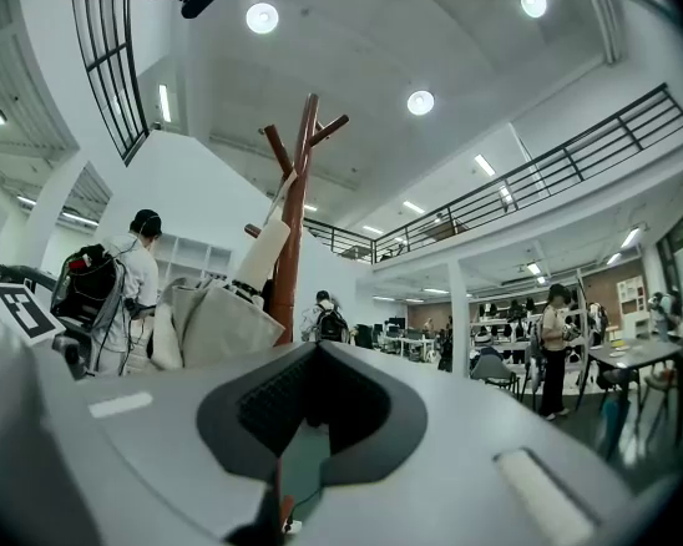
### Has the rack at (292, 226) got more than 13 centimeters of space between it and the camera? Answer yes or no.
Yes.

